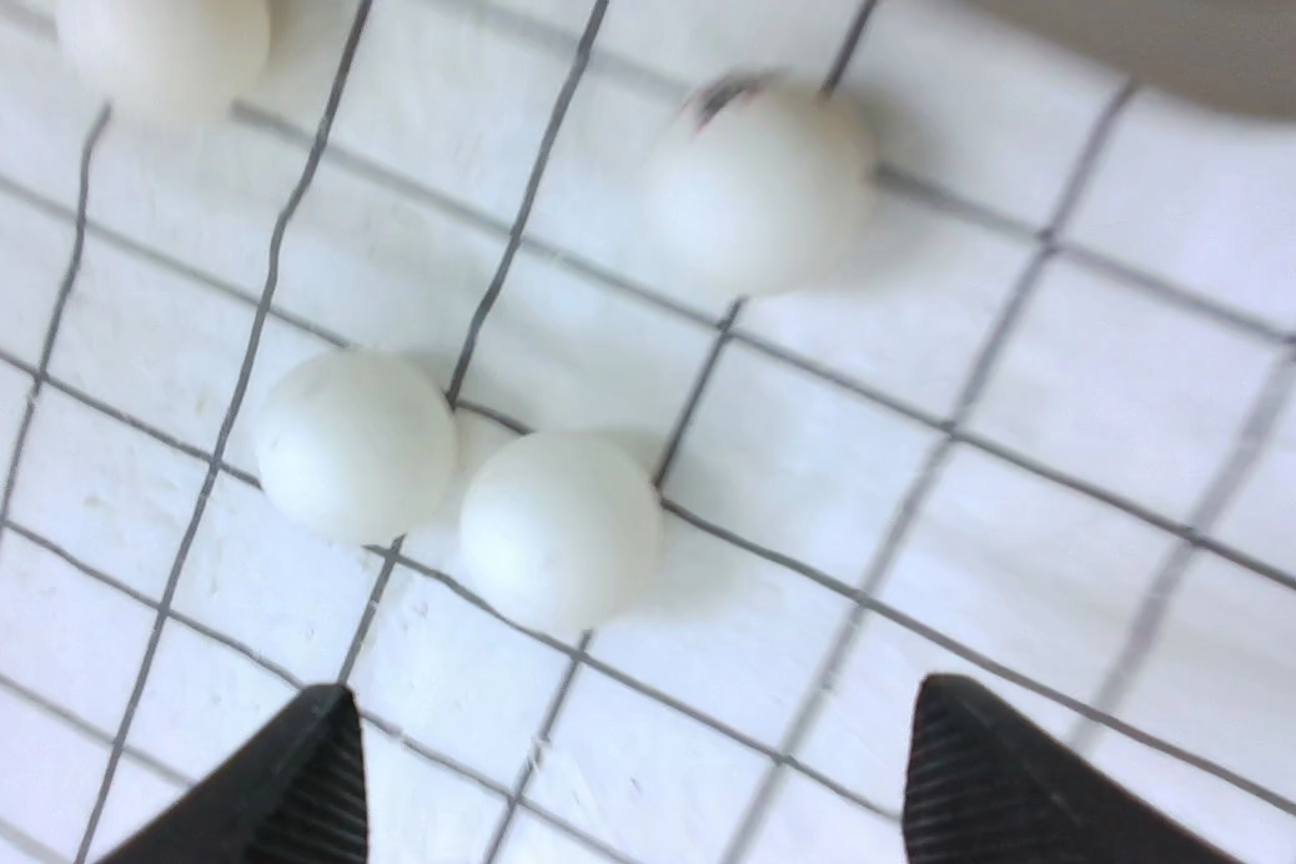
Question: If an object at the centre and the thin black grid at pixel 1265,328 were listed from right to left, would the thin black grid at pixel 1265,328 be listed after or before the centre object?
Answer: before

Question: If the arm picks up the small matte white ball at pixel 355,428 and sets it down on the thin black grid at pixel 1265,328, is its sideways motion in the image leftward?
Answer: no

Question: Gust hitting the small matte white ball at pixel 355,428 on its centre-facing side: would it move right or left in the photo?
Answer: left

